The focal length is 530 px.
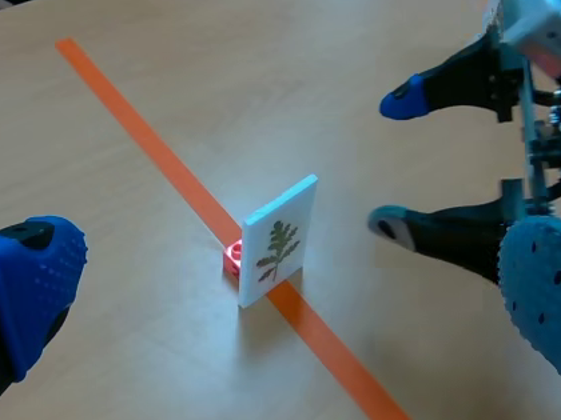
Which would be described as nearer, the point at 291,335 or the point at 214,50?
the point at 291,335

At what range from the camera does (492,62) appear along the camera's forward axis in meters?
0.33

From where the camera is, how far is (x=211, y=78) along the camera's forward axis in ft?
1.68

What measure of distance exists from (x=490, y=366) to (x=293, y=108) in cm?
27.5

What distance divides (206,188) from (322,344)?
6.19 inches

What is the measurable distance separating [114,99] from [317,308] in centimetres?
27.7

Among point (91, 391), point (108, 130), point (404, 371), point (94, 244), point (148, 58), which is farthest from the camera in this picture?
point (148, 58)

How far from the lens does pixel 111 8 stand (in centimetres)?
57.9

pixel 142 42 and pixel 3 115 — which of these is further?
pixel 142 42

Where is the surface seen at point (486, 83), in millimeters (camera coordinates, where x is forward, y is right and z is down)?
(338, 130, -80)

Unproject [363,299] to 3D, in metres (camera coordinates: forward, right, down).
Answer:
(0.369, 0.057, 0.062)

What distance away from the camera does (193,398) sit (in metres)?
0.32

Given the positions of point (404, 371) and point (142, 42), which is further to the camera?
point (142, 42)

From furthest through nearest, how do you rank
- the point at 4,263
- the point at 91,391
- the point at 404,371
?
the point at 404,371 → the point at 91,391 → the point at 4,263

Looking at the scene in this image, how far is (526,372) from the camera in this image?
344mm

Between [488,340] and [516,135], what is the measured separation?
0.22 meters

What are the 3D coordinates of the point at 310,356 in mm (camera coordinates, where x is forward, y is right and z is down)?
(339, 19, 95)

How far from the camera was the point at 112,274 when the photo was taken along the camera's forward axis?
366 millimetres

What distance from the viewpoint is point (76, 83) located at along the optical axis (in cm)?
49.5

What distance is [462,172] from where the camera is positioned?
0.46m

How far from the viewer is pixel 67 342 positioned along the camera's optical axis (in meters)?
0.33

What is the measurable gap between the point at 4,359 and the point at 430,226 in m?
0.23

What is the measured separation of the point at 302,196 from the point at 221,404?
13.5 centimetres
